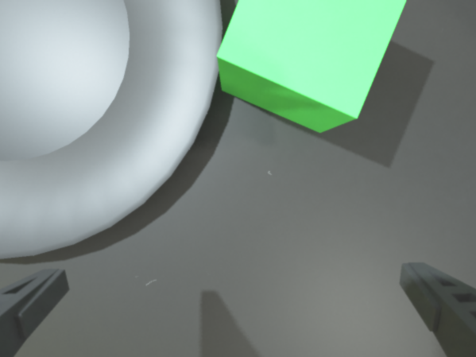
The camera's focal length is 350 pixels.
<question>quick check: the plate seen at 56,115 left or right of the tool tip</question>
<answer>left</answer>
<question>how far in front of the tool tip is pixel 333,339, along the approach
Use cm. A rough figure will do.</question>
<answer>7</answer>
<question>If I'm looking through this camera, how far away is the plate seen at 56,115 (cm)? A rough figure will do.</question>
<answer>19</answer>
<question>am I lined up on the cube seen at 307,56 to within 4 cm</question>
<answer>No.</answer>
